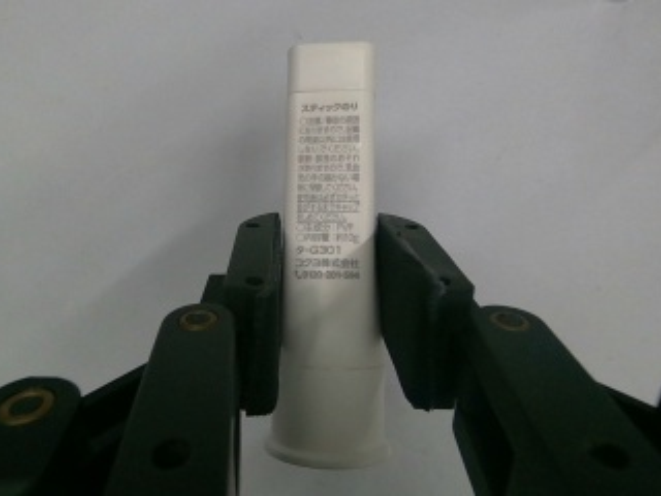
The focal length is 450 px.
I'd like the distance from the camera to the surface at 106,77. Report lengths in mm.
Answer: ~141 millimeters
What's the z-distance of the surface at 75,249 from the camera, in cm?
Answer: ~13.4 centimeters
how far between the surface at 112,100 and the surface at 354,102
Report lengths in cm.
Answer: ~9.5 centimeters
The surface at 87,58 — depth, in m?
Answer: ~0.141 meters
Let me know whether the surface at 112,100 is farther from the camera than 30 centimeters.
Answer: Nope
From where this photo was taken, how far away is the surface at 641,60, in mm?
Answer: ~165 millimeters
